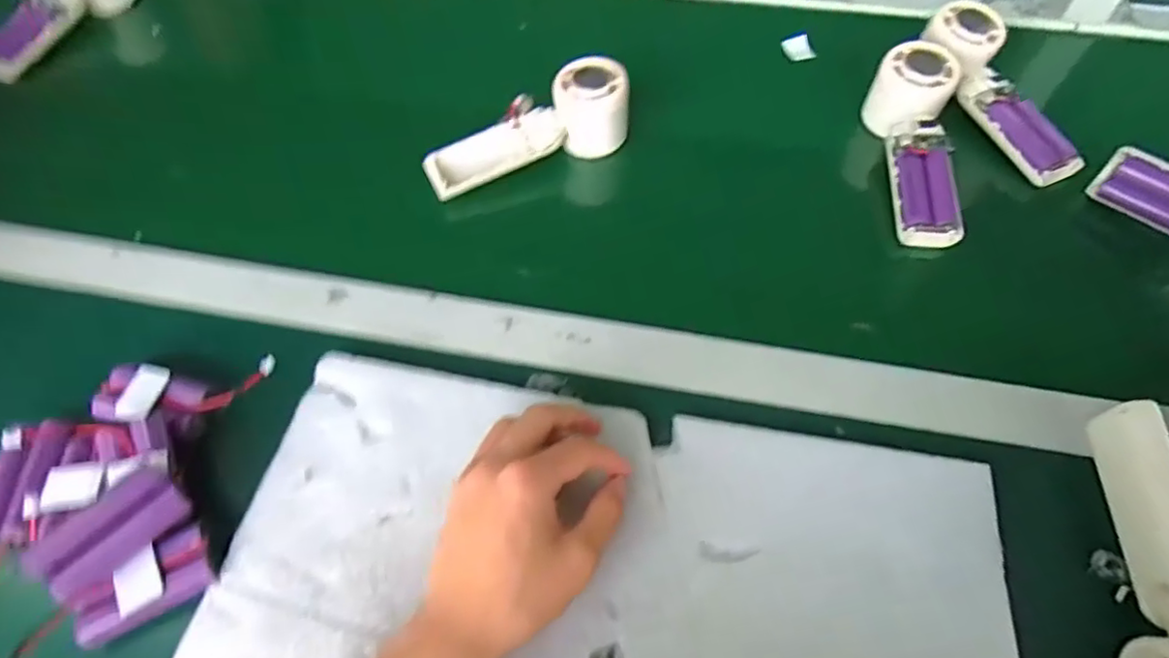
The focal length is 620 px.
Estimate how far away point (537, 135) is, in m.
0.467
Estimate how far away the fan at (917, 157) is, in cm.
47.6
